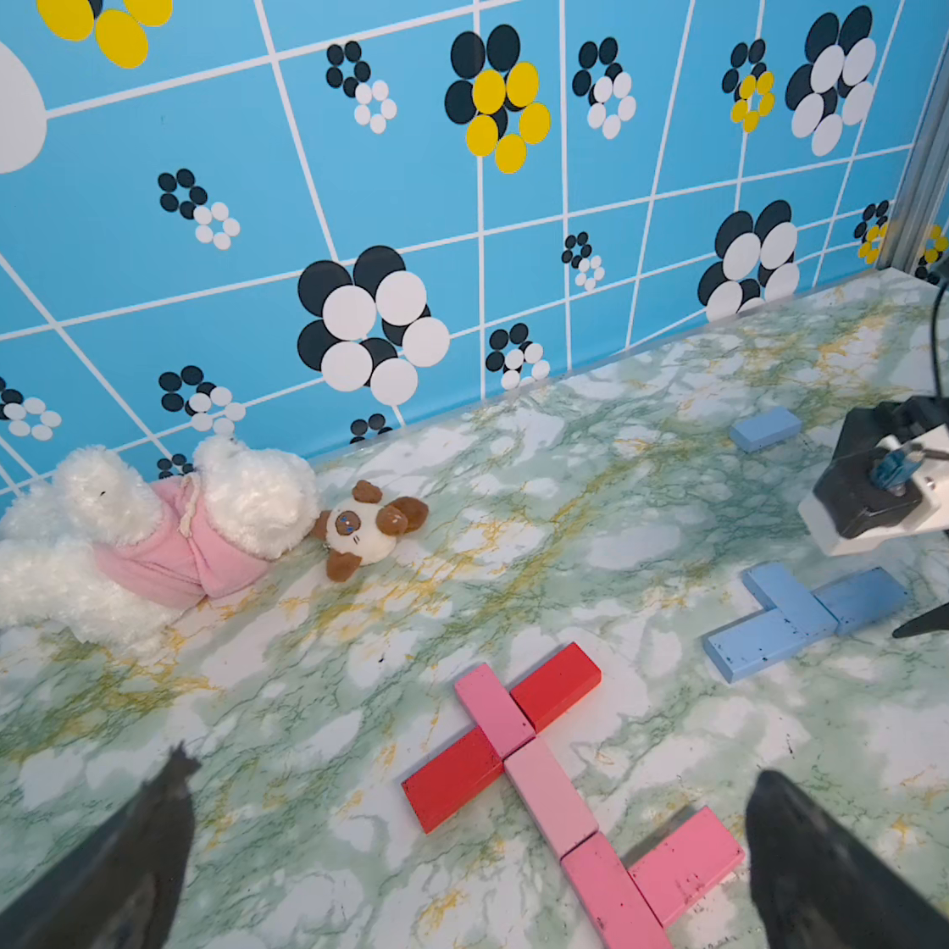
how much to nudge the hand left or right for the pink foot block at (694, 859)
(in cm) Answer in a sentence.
To be in line with the pink foot block at (694, 859), the fingertips should slide 13.2 cm to the right.
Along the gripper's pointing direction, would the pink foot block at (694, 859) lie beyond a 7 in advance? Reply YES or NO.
NO
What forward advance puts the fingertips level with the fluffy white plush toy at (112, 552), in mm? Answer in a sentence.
The forward offset of the fluffy white plush toy at (112, 552) from the gripper's fingertips along the gripper's pointing direction is 278 mm.
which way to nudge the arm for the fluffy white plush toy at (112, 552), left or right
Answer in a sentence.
Relative to my fingers, the fluffy white plush toy at (112, 552) is on my left.
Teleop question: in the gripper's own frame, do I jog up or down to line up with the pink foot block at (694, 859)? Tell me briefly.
Shift down.
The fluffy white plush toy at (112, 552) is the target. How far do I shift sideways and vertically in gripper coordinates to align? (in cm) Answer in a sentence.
The gripper should go 24.7 cm to the left and 14.0 cm down.
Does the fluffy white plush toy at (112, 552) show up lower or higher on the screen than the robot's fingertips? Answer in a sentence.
The fluffy white plush toy at (112, 552) is higher in the photo.
